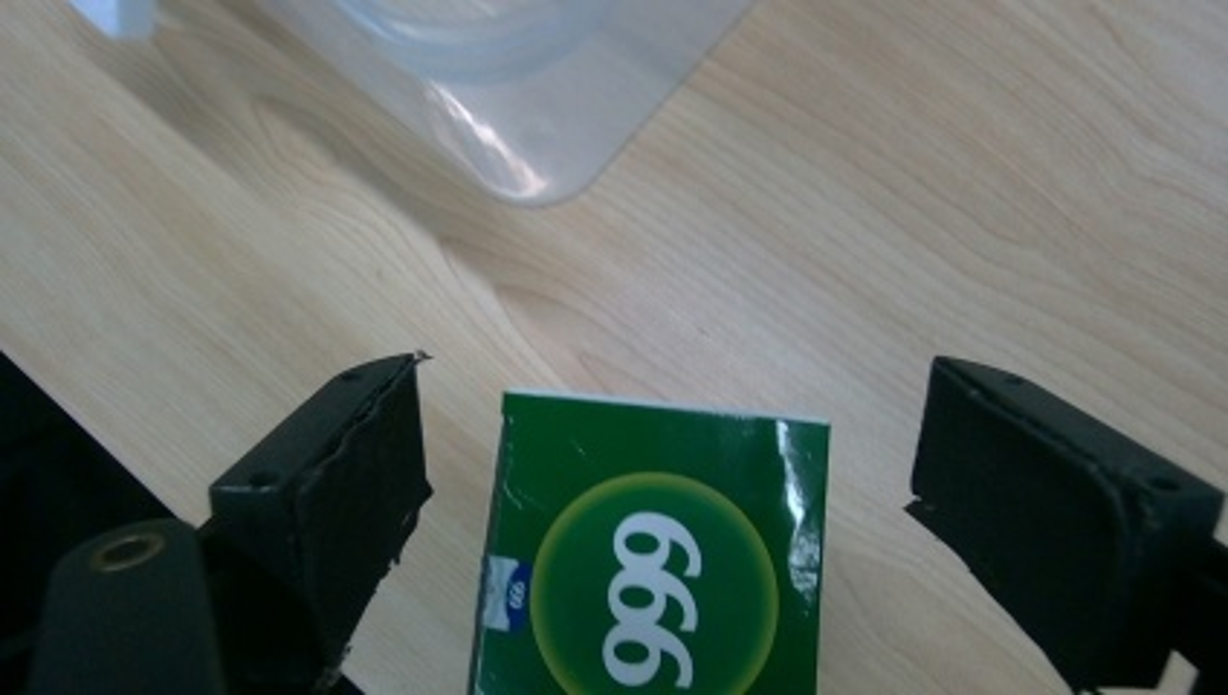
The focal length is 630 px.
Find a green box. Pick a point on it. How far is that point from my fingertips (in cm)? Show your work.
Where the fingertips would meet: pixel (662, 383), depth: about 11.2 cm
Green box: pixel (653, 571), depth: about 13.5 cm
Forward = object depth - fingertip depth = 13.5 - 11.2 = 2.3 cm
Right of the fingertips: about 0.0 cm
Down from the fingertips: about 4.2 cm
Total distance = sqrt(forward^2 + right^2 + down^2) = sqrt(2.3^2 + 0.0^2 + 4.2^2) = 4.8 cm
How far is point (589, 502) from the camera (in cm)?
13.7
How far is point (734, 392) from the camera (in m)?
0.22
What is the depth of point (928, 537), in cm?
21.2
